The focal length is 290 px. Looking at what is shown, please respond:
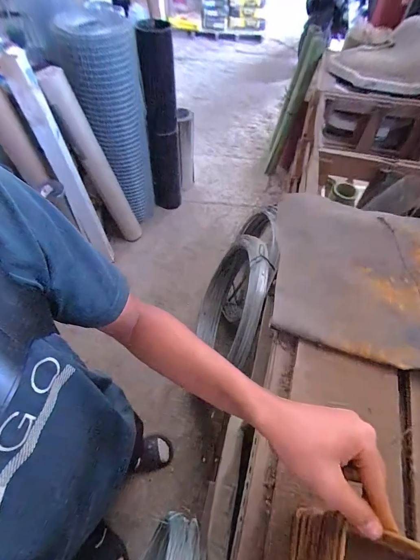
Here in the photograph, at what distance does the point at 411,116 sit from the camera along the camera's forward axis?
5.017 ft

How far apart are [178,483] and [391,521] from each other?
3.676 feet

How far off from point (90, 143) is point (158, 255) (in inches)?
33.15

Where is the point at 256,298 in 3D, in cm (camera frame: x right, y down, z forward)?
(15.8, 6.3, 100.5)

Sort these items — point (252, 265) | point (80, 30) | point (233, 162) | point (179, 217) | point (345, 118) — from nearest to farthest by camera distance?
point (252, 265) → point (80, 30) → point (345, 118) → point (179, 217) → point (233, 162)

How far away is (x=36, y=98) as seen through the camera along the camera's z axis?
3.769 ft

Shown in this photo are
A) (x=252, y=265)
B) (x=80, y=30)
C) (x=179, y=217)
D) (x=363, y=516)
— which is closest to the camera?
(x=363, y=516)

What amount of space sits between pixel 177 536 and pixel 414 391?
1.816ft

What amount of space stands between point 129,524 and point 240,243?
1180 millimetres

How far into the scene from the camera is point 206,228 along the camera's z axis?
6.558 ft

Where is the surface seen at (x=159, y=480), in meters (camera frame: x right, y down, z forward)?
(-0.201, 0.803, 1.175)

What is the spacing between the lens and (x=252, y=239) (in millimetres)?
1200

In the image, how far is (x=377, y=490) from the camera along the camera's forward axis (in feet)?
0.881

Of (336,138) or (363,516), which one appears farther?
(336,138)

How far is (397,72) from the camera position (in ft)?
5.334

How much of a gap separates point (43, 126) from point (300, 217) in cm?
111.4

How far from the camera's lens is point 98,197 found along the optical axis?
5.306 ft

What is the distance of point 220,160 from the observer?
2.403 meters

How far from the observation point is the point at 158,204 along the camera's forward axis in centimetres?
213.0

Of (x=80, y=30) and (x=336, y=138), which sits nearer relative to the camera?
(x=80, y=30)

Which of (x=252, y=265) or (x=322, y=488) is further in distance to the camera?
(x=252, y=265)

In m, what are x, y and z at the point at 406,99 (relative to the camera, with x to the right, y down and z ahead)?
(0.960, -0.884, 1.434)

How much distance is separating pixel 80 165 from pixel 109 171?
0.139 m
